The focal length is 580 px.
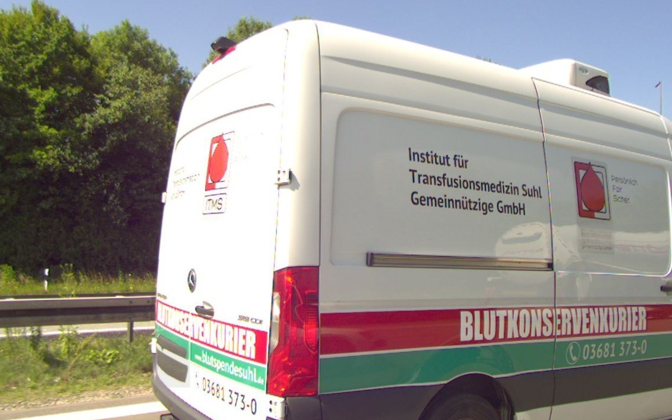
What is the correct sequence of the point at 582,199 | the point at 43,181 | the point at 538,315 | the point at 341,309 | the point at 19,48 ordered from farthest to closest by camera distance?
1. the point at 43,181
2. the point at 582,199
3. the point at 538,315
4. the point at 341,309
5. the point at 19,48

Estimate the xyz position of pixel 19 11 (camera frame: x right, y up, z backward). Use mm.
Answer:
(-1178, 710, -2102)

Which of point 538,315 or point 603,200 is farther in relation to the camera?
point 603,200

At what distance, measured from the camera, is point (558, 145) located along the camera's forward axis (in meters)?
3.91

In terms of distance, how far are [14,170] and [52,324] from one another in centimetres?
2695

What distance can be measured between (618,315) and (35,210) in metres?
27.5

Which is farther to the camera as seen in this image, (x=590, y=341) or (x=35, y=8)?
(x=590, y=341)

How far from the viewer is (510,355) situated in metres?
3.40

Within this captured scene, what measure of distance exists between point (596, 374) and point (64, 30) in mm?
3623

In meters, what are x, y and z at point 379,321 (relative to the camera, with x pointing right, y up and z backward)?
(0.22, -0.55, -2.96)

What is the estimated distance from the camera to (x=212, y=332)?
243 centimetres

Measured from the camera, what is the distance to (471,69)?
11.9 ft

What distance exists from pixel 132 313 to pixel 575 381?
2932 millimetres

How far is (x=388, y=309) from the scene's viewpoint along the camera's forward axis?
9.82ft

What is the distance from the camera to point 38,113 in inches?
1036

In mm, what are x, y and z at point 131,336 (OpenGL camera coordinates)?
(-806, -480, -2207)

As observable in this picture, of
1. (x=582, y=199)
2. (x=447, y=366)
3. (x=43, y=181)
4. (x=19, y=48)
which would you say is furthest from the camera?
(x=43, y=181)

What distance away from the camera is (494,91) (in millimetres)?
3643

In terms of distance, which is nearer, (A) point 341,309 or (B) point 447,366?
(A) point 341,309

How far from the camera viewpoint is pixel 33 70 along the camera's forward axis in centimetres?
210

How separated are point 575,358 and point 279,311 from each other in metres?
2.22

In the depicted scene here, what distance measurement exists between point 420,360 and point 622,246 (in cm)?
194

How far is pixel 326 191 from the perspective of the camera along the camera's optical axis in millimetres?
2711
